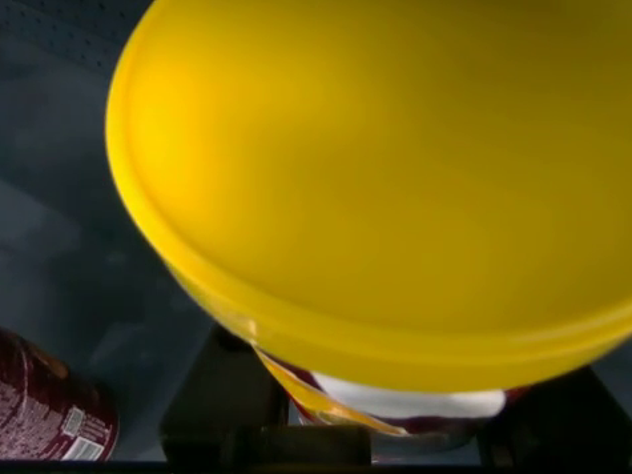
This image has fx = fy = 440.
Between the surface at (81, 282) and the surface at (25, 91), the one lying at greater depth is the surface at (25, 91).
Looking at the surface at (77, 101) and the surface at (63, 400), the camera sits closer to the surface at (63, 400).
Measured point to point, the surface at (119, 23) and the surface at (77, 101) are 3.7 inches apart.
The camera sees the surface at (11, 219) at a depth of 13.8 inches.
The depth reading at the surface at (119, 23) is 15.1 inches.
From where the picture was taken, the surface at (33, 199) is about 14.2 inches away.
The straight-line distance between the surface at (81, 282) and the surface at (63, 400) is 4.7 inches.
